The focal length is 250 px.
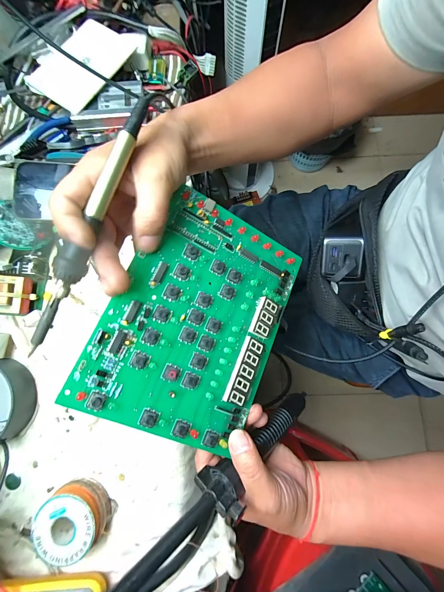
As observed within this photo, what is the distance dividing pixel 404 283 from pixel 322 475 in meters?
0.23

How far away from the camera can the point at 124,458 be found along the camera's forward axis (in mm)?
308

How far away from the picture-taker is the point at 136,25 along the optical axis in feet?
1.25

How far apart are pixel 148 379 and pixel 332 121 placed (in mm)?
351

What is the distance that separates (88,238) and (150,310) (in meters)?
0.08

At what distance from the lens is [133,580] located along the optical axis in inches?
6.40

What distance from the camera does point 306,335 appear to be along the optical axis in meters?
0.43

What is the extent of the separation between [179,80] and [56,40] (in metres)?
0.18

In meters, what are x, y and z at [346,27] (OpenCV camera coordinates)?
(0.130, -0.280, 0.265)

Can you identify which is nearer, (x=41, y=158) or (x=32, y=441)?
(x=32, y=441)

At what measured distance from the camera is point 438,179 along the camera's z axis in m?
0.23

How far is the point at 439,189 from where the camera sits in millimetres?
234

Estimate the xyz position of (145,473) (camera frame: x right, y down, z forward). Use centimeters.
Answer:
(-9.2, 21.3, 30.4)

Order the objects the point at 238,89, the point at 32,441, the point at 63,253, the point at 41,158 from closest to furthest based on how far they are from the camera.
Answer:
the point at 63,253, the point at 238,89, the point at 32,441, the point at 41,158

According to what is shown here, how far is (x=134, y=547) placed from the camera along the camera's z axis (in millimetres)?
288

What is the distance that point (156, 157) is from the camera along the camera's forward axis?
201 millimetres

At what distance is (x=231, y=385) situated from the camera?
238 mm

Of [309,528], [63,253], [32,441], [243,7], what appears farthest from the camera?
[243,7]

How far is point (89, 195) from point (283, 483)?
29.4cm

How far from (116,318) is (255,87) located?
0.27 m

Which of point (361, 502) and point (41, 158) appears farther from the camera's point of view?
point (41, 158)

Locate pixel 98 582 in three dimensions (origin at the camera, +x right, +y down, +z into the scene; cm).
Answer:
(-13.4, 31.2, 27.6)
